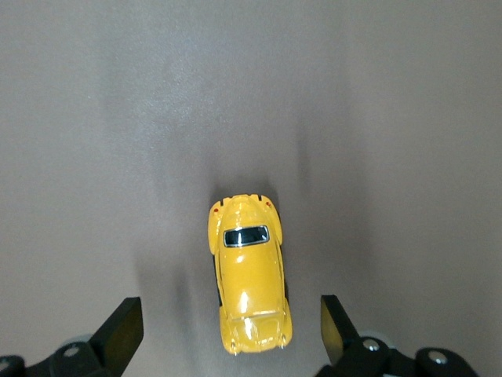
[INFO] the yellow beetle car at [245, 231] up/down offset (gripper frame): Up 0.032 m
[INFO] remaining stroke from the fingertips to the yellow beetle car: 0.025 m
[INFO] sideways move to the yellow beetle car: Right 0.006 m
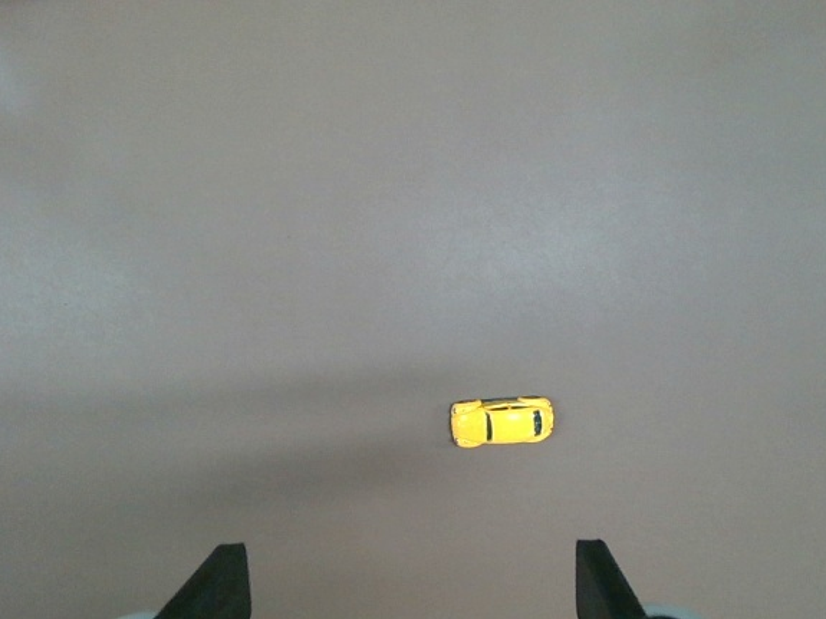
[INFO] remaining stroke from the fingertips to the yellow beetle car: 0.396 m
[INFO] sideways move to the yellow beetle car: Right 0.064 m
